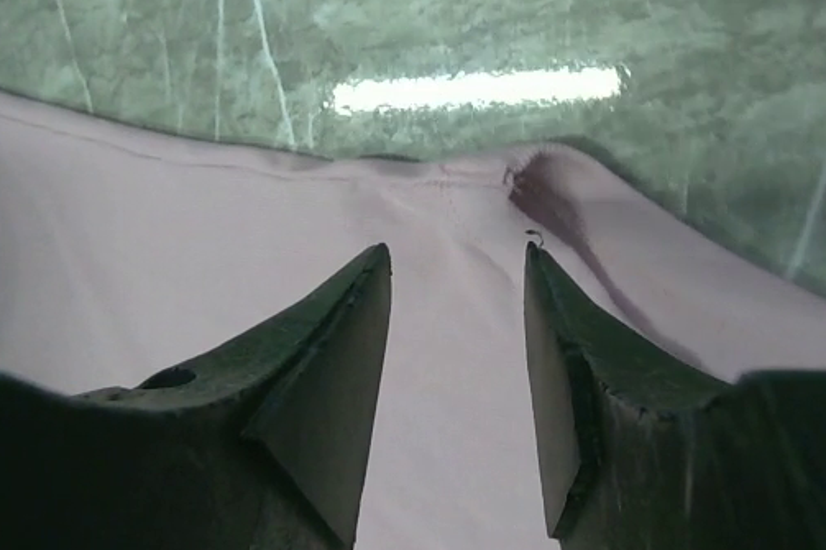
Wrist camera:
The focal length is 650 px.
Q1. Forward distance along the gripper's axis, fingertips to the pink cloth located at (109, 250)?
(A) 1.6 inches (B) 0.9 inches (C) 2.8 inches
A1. (C)

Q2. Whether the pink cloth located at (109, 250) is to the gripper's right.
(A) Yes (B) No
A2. (B)

